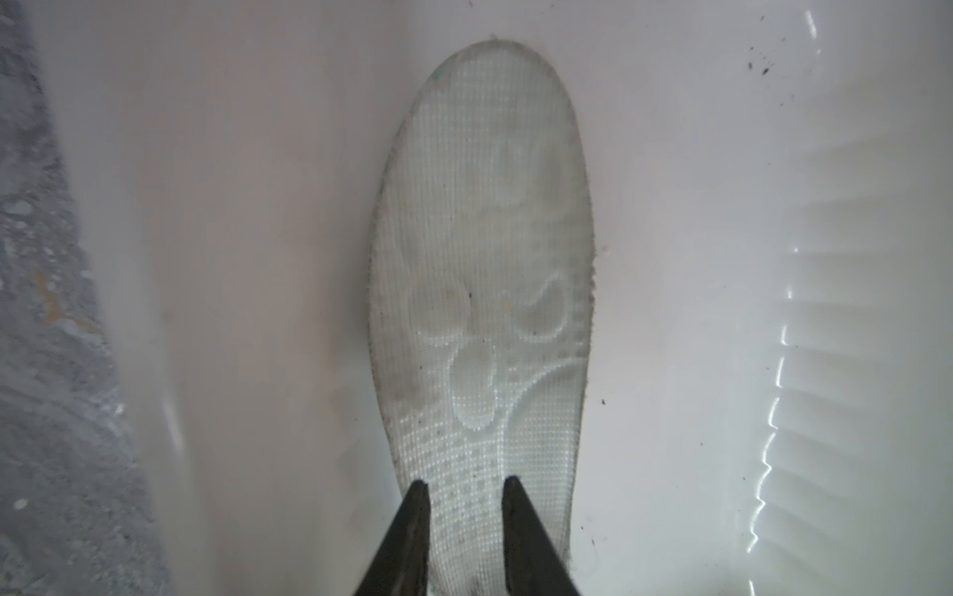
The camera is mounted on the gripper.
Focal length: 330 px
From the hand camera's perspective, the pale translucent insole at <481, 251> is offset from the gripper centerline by five centimetres up.
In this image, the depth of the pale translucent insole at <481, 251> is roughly twelve centimetres.
